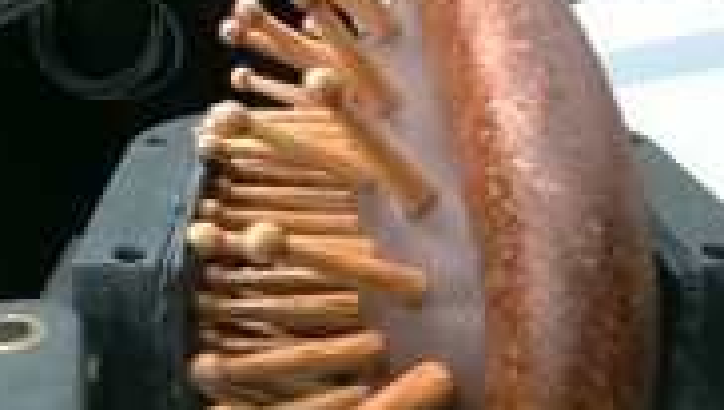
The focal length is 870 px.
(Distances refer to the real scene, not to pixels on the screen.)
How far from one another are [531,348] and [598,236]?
1.0cm

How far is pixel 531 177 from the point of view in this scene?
7.1 centimetres

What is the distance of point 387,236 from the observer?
9.3cm

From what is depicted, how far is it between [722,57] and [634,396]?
146.9 cm

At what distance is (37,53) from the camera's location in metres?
1.399

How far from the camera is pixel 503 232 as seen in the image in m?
0.071

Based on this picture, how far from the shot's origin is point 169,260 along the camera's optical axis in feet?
0.269

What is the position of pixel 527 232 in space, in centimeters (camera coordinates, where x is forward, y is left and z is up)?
(7.0, -1.3, -0.2)

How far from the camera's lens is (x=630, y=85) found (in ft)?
4.982

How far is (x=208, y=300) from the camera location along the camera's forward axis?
0.087 metres

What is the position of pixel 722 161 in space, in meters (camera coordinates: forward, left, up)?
(1.506, -0.610, 0.077)

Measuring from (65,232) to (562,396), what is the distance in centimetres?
146.1

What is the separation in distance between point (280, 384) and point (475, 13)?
0.134 ft

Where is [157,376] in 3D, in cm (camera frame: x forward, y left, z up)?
(8.0, 1.9, -1.6)

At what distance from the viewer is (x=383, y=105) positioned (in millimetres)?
107

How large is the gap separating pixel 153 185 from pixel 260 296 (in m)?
0.018

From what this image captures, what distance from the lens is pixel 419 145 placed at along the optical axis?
96mm

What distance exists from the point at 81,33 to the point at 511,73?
1496 millimetres
